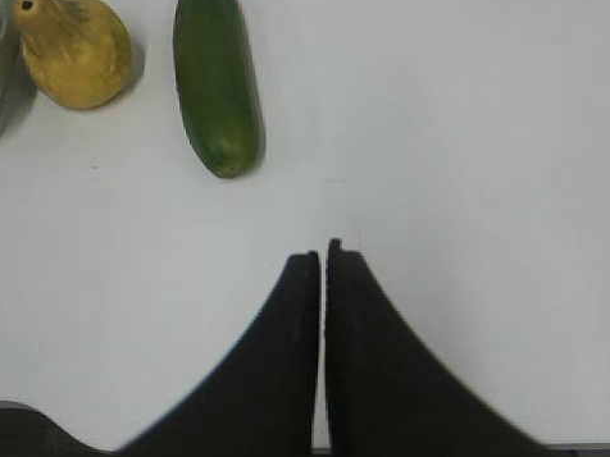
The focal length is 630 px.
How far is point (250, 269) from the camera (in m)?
0.357
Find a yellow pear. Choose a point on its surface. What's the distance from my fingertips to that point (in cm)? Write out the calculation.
Where the fingertips would meet: pixel (322, 296), depth ≈ 12.1 cm
Yellow pear: pixel (76, 41), depth ≈ 37.9 cm
Ahead = object depth - fingertip depth = 37.9 - 12.1 = 25.8 cm
Right of the fingertips ≈ -15.0 cm
Down from the fingertips ≈ -9.9 cm
Distance = √(ahead² + right² + down²) = √(25.8² + (-15.0)² + (-9.9)²) = 31.4 cm
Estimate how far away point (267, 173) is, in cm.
39.3
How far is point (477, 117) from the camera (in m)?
0.414
